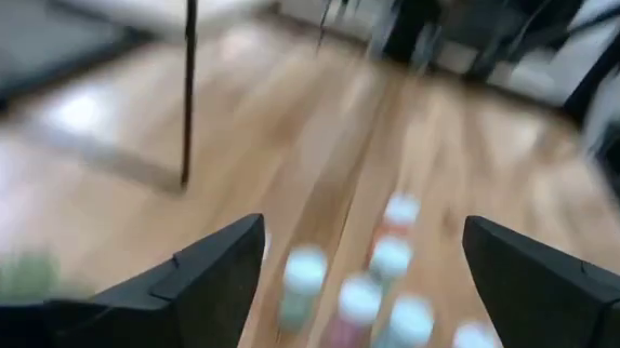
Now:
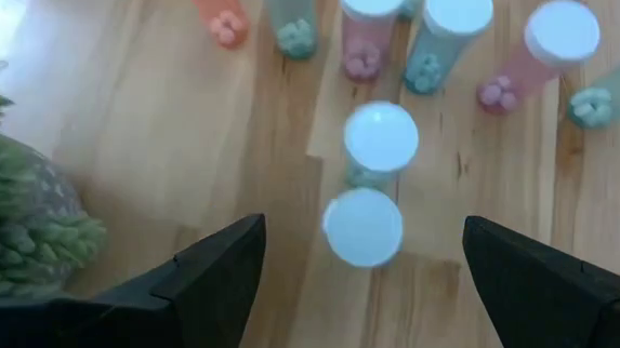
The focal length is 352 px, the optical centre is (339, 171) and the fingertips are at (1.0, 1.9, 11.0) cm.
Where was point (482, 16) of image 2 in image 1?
[424, 334]
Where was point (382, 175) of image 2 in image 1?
out of view
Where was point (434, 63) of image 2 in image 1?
out of view
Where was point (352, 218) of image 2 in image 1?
out of view
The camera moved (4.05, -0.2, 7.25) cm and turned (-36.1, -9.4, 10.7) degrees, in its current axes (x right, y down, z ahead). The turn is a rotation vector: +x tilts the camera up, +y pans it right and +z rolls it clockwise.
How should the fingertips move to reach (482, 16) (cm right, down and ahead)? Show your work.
In image 1: (424, 334)
Lens distortion: too large to triangulate
Estimated depth ≈ 13.5 cm
Right of the camera = (x − centre x) × depth ÷ focal length = (482 − 339) × 13.5 ÷ 352 = 5.5 cm
Down from the camera = (y − centre y) × depth ÷ focal length = (16 − 171) × 13.5 ÷ 352 = -5.9 cm
Offset = (right, down, depth) − fingertips = (5.5, -5.9, 13.5) − (1.0, 1.9, 11.0) = (4.5, -7.8, 2.5) cm
Between the fingers? no
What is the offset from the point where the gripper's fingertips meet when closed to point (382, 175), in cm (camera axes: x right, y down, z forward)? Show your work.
In image 1: out of view, so can't triangulate
Estimated depth ≈ 12.9 cm
Right of the camera = (x − centre x) × depth ÷ focal length = (382 − 339) × 12.9 ÷ 352 = 1.6 cm
Down from the camera = (y − centre y) × depth ÷ focal length = (175 − 171) × 12.9 ÷ 352 = 0.1 cm
Offset = (right, down, depth) − fingertips = (1.6, 0.1, 12.9) − (1.0, 1.9, 11.0) = (0.6, -1.8, 1.9) cm
Between the fingers? no
